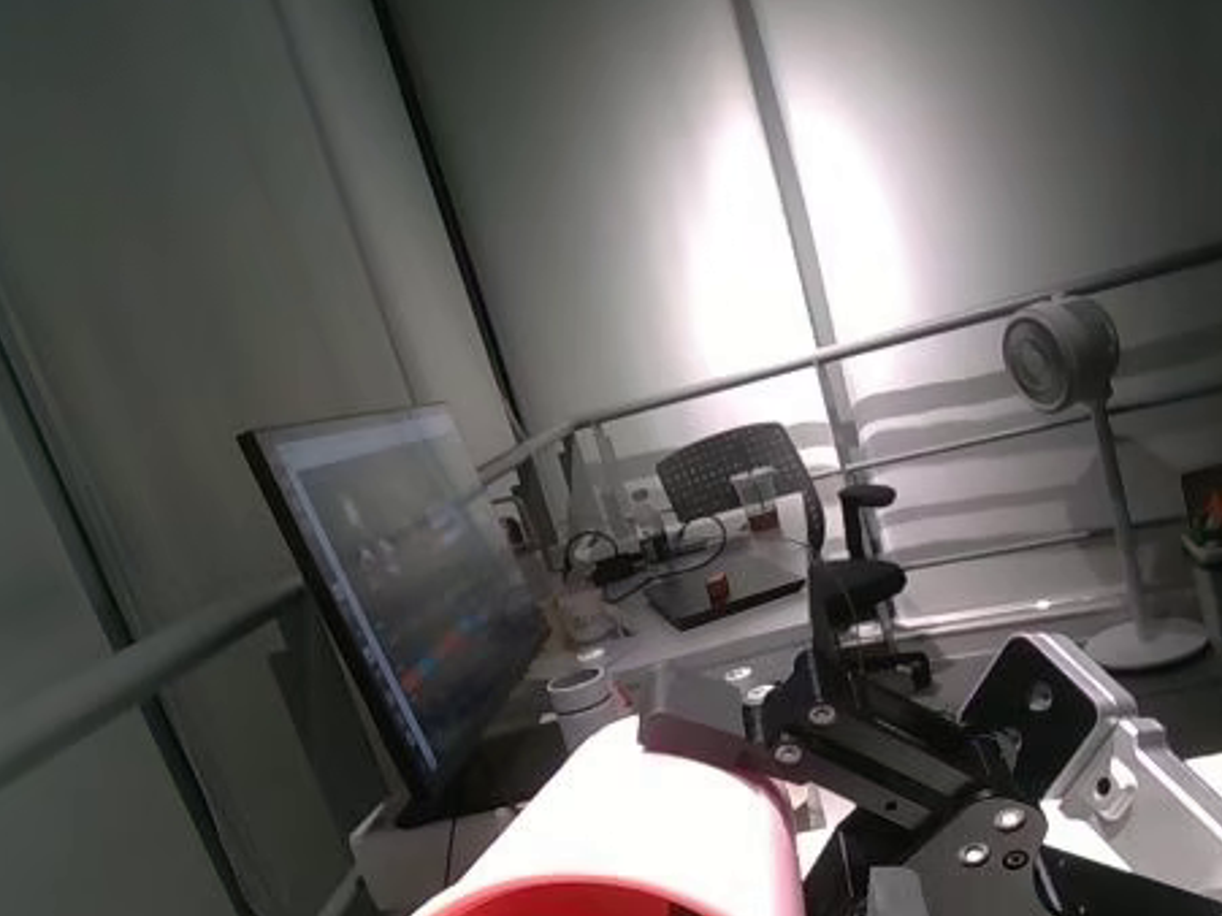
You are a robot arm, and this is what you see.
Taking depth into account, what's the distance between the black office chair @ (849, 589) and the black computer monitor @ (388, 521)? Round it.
roughly 2.05 m

